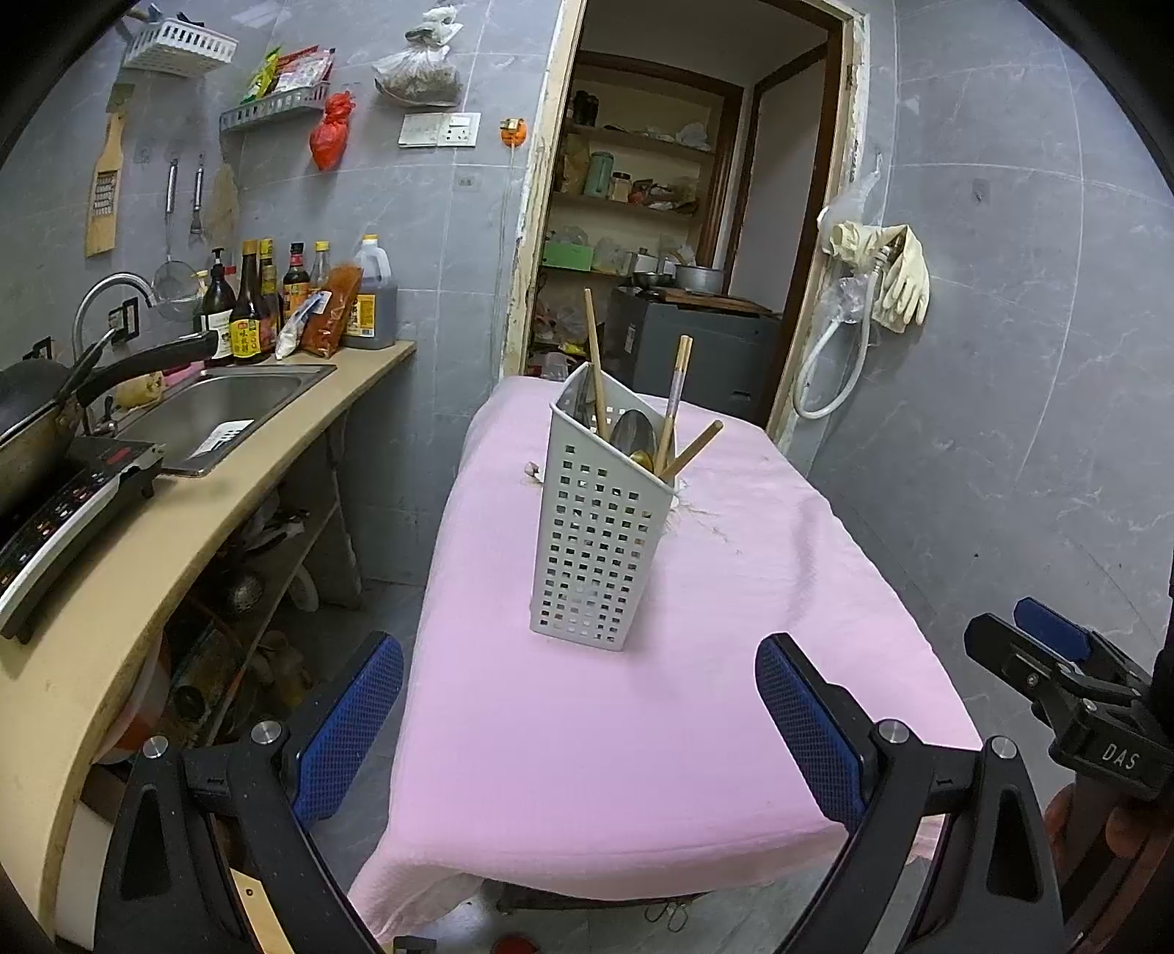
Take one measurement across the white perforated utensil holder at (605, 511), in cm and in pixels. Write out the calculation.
True size: about 7.2 cm
Opposite edges: (541, 500), (667, 514)
Size in the image = sqrt((667 - 541)^2 + (514 - 500)^2) = 127 px
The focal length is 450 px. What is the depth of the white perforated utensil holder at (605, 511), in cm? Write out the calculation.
Depth = focal length * true size / size in the image = 450 * 7.2 / 127 = 25.5 cm
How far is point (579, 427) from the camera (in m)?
0.228
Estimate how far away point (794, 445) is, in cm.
112.4
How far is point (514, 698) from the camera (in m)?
0.266
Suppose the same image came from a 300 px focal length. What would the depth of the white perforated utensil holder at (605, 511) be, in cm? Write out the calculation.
Depth = focal length * true size / size in the image = 300 * 7.2 / 127 = 17.0 cm
